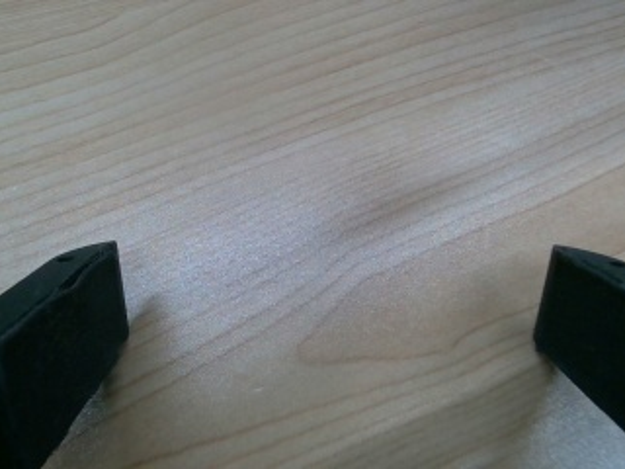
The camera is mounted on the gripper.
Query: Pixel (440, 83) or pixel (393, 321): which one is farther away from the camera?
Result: pixel (440, 83)
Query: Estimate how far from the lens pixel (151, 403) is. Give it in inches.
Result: 3.6
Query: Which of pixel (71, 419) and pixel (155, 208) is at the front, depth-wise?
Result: pixel (71, 419)
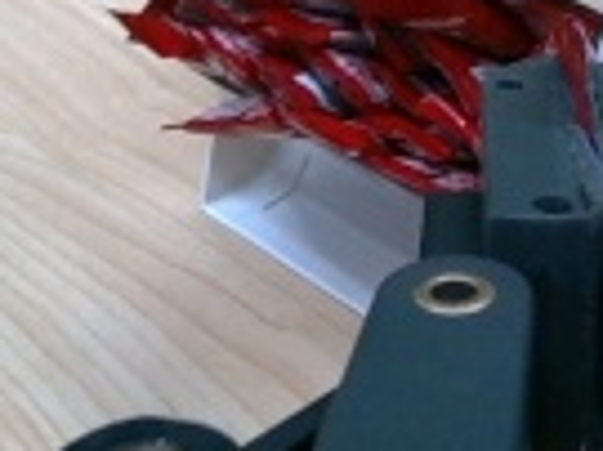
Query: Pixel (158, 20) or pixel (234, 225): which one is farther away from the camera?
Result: pixel (234, 225)
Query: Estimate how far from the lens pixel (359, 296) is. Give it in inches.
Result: 12.8
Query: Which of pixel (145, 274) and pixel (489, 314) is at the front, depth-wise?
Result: pixel (489, 314)
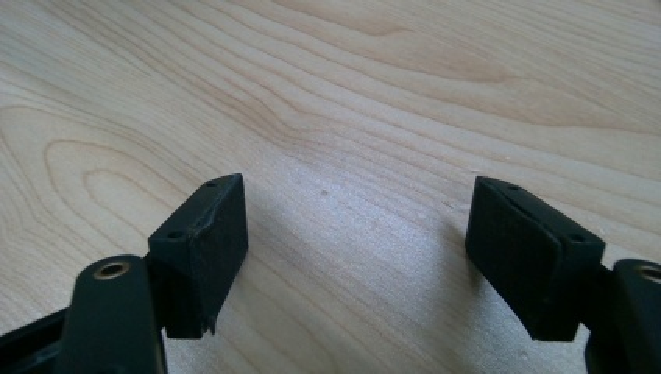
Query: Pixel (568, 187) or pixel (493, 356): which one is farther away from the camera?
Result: pixel (568, 187)
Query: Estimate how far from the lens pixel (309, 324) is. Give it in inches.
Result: 3.7
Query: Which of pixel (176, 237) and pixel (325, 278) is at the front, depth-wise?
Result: pixel (176, 237)
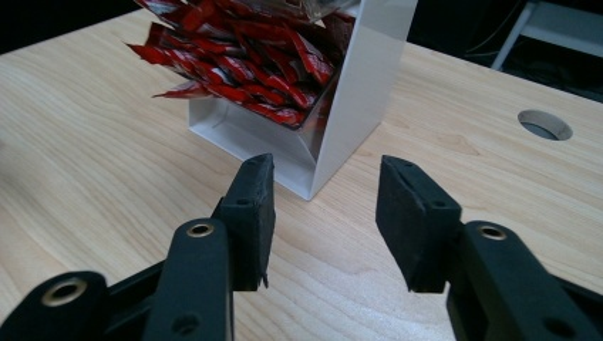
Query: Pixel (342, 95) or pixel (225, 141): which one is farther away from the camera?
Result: pixel (225, 141)
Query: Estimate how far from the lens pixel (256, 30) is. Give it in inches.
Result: 6.3
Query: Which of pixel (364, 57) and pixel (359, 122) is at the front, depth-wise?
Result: pixel (364, 57)
